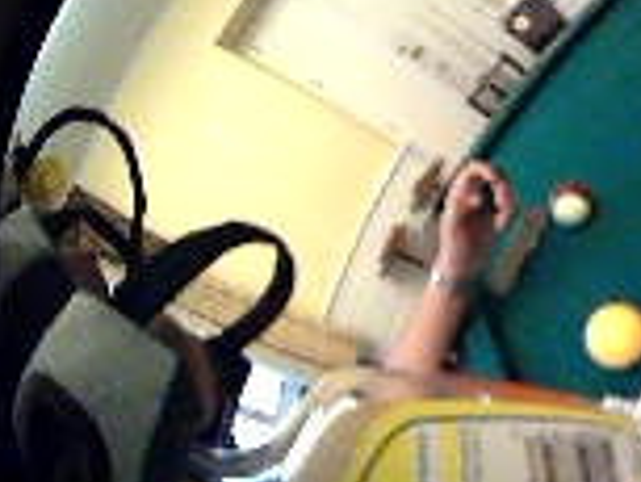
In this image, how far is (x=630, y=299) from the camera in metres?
0.198

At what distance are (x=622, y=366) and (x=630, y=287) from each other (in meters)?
0.097

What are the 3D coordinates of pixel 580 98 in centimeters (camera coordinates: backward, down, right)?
(-45.2, -30.9, 47.1)

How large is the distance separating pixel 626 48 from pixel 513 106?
0.358 meters

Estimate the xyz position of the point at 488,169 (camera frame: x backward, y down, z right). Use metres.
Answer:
(-0.382, -0.101, 0.214)

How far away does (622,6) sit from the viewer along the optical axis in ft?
1.423

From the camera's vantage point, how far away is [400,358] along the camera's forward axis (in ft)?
1.568

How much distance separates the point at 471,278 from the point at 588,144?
0.990 ft

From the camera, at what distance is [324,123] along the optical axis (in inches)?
118.38

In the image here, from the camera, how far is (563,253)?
1.110 feet

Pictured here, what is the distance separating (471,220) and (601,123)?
28.5 centimetres

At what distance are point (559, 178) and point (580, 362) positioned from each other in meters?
0.330

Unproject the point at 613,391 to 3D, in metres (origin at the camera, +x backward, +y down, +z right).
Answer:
(-0.179, 0.144, 0.243)

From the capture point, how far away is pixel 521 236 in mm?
454

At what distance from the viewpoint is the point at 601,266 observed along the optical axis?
258 mm

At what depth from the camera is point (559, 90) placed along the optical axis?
562mm

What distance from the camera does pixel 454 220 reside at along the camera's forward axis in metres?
0.422
